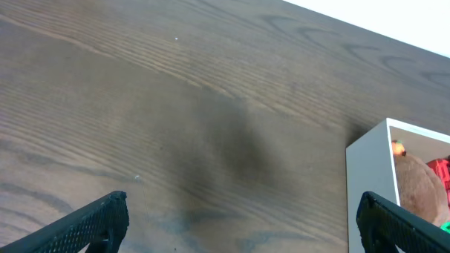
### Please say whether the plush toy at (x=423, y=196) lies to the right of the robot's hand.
Yes.

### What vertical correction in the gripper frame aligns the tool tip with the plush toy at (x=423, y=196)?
Down 0.152 metres.

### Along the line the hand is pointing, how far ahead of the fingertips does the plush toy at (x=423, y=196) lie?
0.163 metres.

